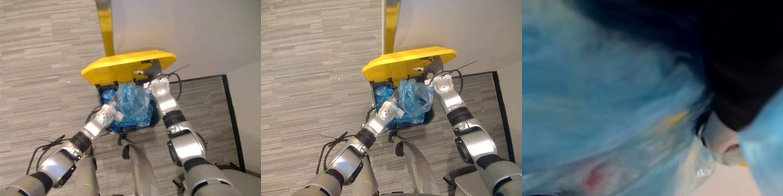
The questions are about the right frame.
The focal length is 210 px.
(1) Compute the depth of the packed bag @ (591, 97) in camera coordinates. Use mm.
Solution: 78 mm.
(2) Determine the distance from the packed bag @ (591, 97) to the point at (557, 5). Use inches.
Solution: 1.2 in.
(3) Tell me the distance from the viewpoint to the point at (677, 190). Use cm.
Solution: 10.8 cm.
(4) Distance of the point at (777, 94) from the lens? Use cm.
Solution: 6.1 cm.
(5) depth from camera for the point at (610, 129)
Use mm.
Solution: 78 mm.
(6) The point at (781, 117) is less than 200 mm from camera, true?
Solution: Yes.
